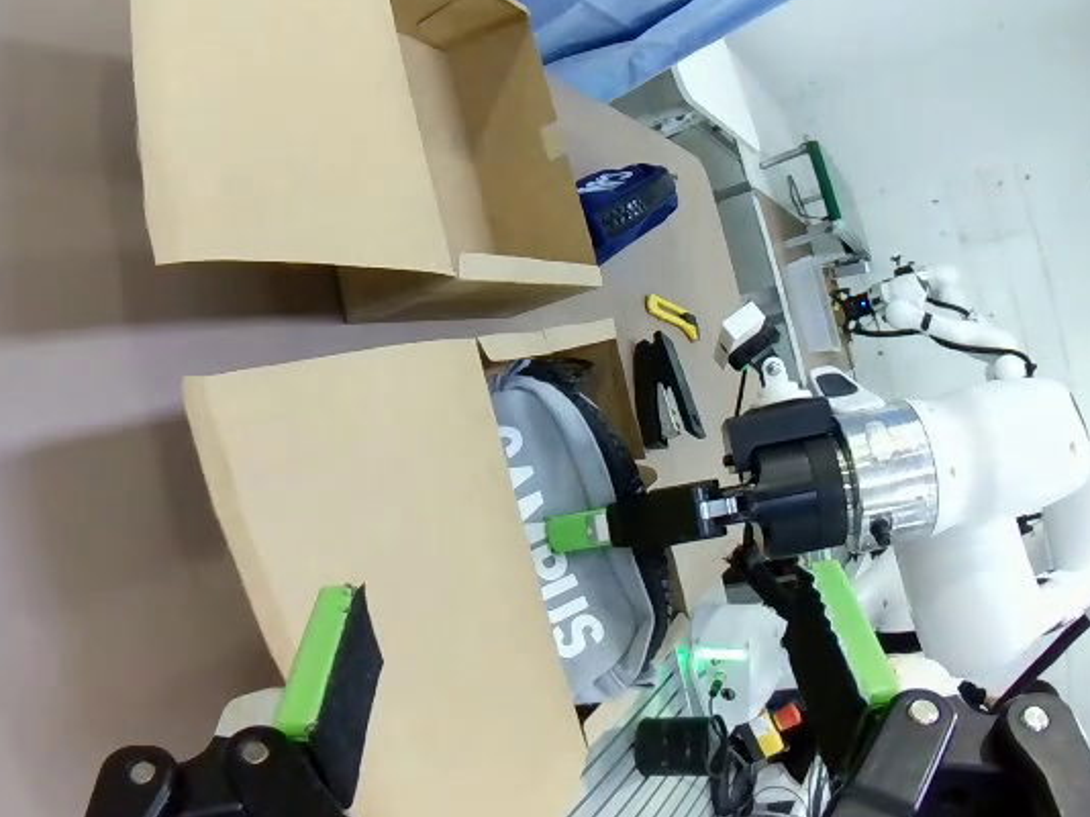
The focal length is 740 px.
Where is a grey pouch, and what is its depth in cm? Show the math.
Pixel: (595, 591)
Edge pixels: (523, 375), (624, 688)
Size in pixels = √((624 - 523)² + (688 - 375)²) = 329 px
Actual size ≈ 20.6 cm
Depth = focal length × actual size / size in pixels = 740 × 20.6 / 329 = 46.3 cm
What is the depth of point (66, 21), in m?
0.289
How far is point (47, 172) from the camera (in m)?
0.279
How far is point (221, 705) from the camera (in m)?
0.308
